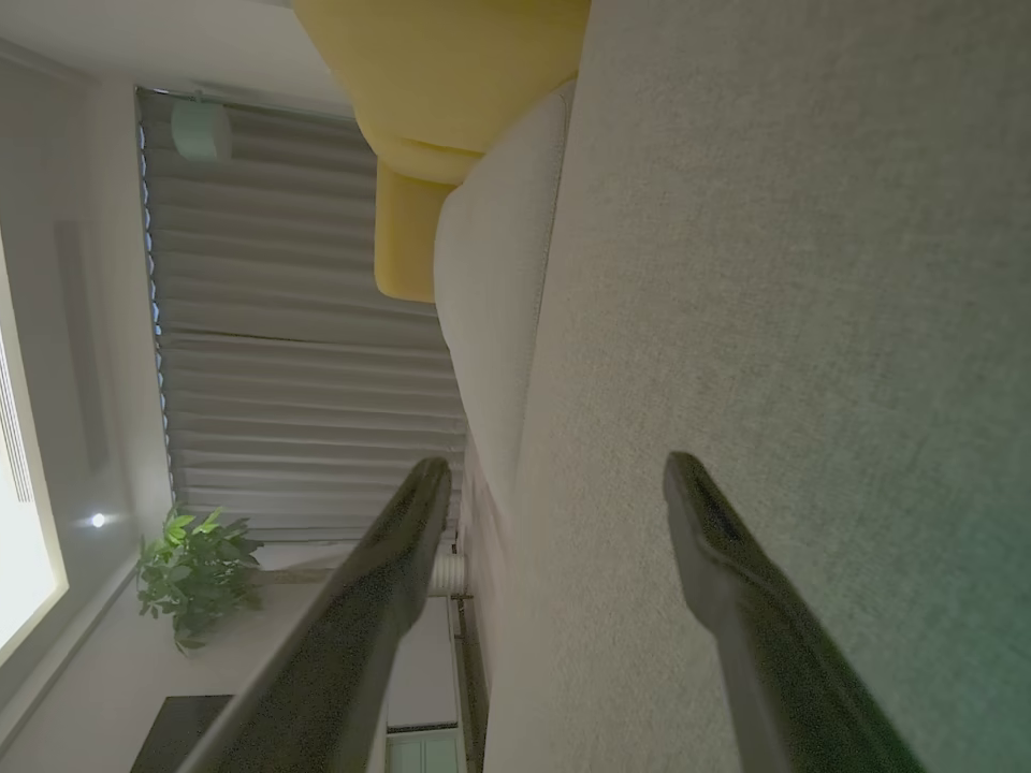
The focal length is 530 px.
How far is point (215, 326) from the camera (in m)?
3.405
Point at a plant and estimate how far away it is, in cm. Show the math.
Pixel: (198, 565)
Opposite edges: (198, 523), (198, 646)
Size in pixels = 646 − 523 = 123 px
True size ≈ 72.4 cm
Depth = focal length × true size ÷ size in pixels = 530 × 72.4 ÷ 123 = 312.0 cm
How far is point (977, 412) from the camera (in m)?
0.094
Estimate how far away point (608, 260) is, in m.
0.249
